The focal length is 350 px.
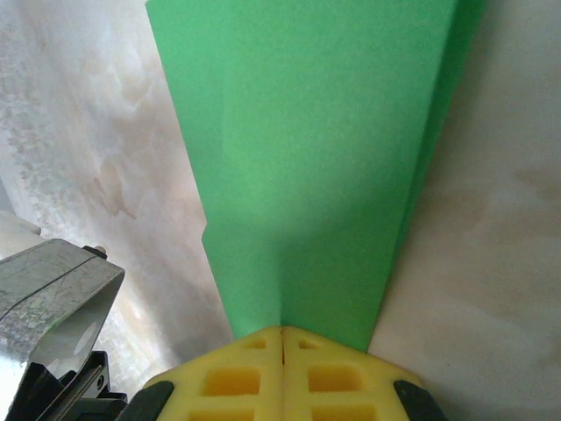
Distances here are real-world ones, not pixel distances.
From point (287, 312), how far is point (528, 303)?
0.175ft

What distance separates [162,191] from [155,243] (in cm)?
3.1

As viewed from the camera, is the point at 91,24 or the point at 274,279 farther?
the point at 91,24

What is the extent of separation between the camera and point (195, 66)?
79 mm

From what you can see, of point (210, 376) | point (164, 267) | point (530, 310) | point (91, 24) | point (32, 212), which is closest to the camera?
point (530, 310)

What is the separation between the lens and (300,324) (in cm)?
8.6

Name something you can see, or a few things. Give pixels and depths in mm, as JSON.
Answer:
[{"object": "grey metal bracket", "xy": [53, 298], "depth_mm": 78}, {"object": "plane", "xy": [307, 149], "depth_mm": 64}]

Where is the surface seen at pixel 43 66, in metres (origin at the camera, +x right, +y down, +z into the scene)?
(-0.122, -0.076, 0.175)

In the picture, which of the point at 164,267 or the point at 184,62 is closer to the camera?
the point at 184,62

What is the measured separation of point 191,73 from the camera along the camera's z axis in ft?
0.26

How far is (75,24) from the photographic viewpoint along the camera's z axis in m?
0.13

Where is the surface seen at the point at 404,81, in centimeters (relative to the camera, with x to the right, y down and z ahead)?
(1.7, -1.9, 4.8)

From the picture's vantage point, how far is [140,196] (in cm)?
13.7

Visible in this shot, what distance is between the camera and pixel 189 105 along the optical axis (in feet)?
0.28

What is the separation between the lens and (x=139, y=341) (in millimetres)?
223

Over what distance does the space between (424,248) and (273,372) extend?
3.7 cm

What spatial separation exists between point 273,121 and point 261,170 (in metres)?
0.01

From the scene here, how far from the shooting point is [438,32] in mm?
43
